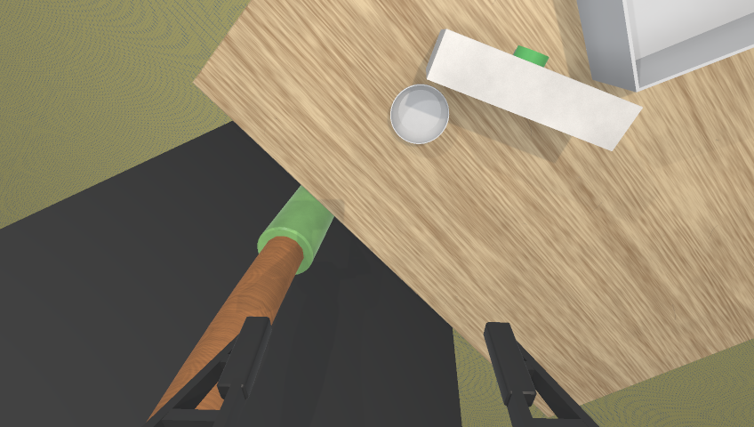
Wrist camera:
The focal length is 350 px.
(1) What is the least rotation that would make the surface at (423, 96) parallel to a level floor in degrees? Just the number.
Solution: 0
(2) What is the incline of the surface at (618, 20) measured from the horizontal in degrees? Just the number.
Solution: 90
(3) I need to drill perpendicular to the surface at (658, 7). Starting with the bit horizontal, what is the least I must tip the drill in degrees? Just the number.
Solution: 90
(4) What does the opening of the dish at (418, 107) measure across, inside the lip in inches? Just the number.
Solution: 2.7
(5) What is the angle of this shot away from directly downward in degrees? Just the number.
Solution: 28
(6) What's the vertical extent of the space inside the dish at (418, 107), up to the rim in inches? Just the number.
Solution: 0.8
